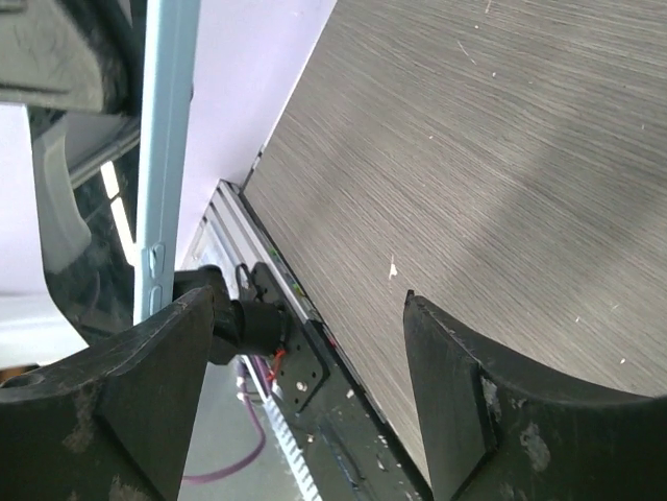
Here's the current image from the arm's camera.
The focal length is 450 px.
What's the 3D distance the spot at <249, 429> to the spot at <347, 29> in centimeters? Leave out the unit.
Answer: 50.8
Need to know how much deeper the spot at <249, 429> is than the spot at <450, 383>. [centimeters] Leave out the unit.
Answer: 45.8
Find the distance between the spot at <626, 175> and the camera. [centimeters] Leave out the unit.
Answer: 29.2
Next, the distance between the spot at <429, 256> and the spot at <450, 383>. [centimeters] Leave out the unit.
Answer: 30.5
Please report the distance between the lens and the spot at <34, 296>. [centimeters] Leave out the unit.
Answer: 40.2
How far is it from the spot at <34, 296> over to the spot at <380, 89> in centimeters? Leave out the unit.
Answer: 39.9
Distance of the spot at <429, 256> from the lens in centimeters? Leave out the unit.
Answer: 39.8
